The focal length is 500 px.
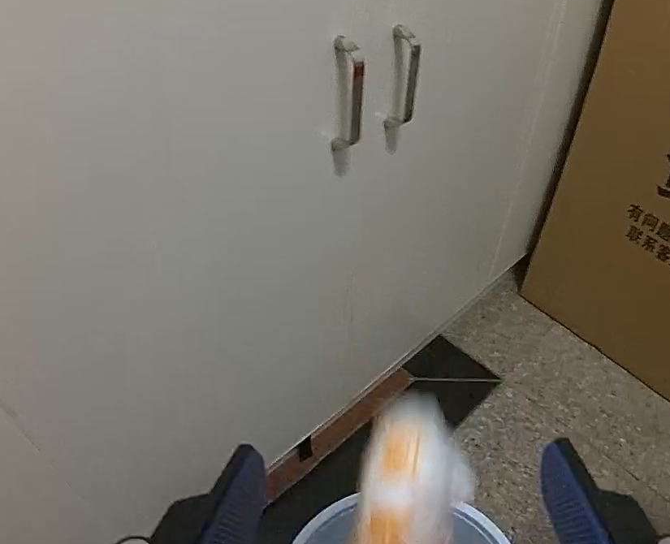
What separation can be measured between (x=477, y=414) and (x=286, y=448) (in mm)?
347

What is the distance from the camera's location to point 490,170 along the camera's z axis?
0.674 m

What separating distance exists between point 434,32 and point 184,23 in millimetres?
257

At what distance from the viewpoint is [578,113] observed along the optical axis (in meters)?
0.796

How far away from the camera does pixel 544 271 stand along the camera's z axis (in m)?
0.953

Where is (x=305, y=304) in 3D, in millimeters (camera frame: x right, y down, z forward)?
(-31, 34, 532)

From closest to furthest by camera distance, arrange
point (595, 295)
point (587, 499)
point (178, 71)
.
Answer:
point (587, 499), point (178, 71), point (595, 295)

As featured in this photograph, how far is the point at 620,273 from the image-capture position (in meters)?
0.809

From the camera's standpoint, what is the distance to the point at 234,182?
14.79 inches

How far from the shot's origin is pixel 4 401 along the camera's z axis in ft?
0.998

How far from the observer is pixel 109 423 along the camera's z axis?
1.319 feet

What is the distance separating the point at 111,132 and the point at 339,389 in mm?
521

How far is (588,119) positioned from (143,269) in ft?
2.363

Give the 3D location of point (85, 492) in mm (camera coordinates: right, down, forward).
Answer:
(-255, 207, 416)

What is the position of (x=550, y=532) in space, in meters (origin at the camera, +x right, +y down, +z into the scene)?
(0.330, 0.406, 0.651)

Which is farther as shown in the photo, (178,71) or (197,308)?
(197,308)

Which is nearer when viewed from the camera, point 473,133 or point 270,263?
point 270,263

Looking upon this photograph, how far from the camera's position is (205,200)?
0.363m

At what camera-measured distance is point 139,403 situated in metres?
0.420

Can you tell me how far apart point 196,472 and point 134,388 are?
195mm

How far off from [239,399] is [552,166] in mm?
681

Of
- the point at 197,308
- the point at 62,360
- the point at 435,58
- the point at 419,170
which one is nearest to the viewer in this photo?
the point at 62,360

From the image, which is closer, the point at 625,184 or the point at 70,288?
the point at 70,288
